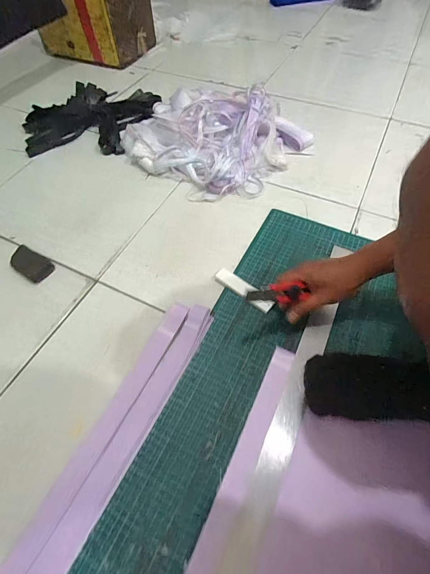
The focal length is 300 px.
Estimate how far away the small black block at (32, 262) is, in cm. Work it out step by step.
Edges: (14, 251), (49, 276)
Real size: about 8.2 cm
Size in pixels = sqrt((49 - 14)^2 + (276 - 251)^2) = 43 px
Distance = focal length * real size / size in pixels = 300 * 8.2 / 43 = 57.2 cm
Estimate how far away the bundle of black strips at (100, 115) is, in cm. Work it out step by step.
Edges: (24, 120), (151, 117)
Real size: about 35.7 cm
Size in pixels = sqrt((151 - 24)^2 + (120 - 117)^2) = 127 px
Distance = focal length * real size / size in pixels = 300 * 35.7 / 127 = 84.3 cm
